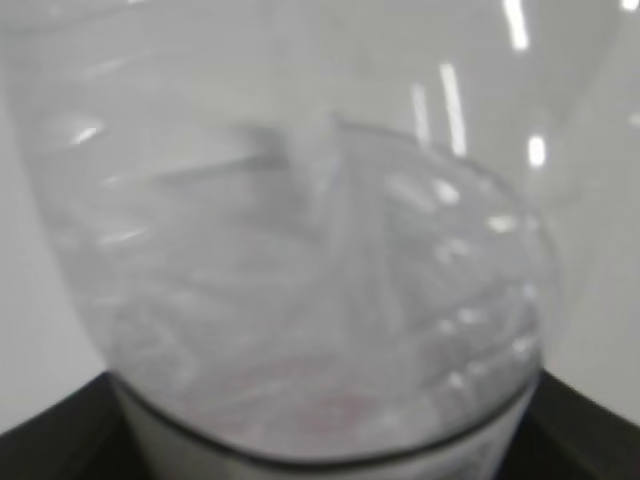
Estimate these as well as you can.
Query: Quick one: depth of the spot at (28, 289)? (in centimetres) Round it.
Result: ~23 cm
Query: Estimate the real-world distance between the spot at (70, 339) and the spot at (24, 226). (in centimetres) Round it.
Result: ~6 cm
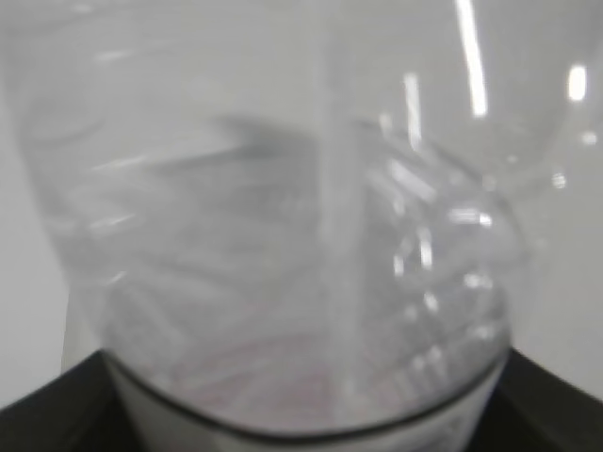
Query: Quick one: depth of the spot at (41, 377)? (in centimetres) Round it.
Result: ~23 cm
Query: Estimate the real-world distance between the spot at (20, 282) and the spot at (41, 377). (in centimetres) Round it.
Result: ~5 cm
